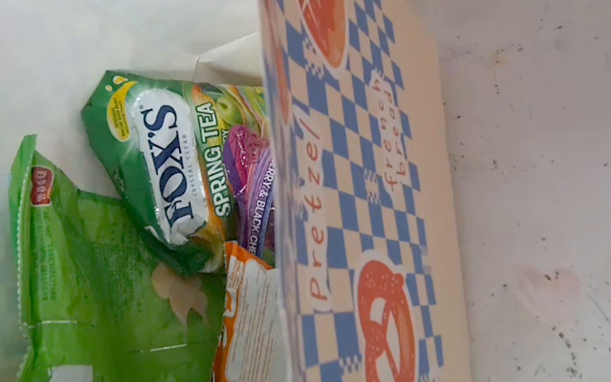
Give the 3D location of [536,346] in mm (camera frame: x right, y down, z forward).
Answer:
(135, 85, 303)

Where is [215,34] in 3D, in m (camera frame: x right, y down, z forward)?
(-0.055, -0.088, 0.307)

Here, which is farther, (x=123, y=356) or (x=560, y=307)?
(x=560, y=307)

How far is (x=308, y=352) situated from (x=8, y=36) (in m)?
0.23

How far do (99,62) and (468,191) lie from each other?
0.24 m

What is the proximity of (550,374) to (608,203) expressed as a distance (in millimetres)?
100

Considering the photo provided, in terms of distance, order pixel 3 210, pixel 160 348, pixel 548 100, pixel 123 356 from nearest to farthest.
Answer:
1. pixel 3 210
2. pixel 123 356
3. pixel 160 348
4. pixel 548 100

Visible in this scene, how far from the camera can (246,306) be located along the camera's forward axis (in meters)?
0.26

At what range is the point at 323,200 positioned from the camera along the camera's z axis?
0.442ft

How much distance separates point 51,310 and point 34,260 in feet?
0.08

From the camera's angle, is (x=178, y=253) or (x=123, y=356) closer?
(x=123, y=356)

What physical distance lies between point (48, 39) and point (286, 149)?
204mm

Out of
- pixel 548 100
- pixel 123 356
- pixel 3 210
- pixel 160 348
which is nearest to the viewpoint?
pixel 3 210

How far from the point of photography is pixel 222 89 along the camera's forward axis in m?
0.32

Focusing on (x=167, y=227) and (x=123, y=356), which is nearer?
(x=123, y=356)

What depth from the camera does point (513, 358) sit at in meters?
0.31

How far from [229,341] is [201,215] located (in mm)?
70

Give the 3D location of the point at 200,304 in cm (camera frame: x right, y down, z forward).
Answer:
(-6.5, 6.5, 31.3)

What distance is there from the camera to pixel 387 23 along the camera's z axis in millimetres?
219

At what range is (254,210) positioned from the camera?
30.1cm

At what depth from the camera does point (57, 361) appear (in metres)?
0.23

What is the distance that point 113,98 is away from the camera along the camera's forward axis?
28.6 cm

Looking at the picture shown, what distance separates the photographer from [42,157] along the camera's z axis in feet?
0.84
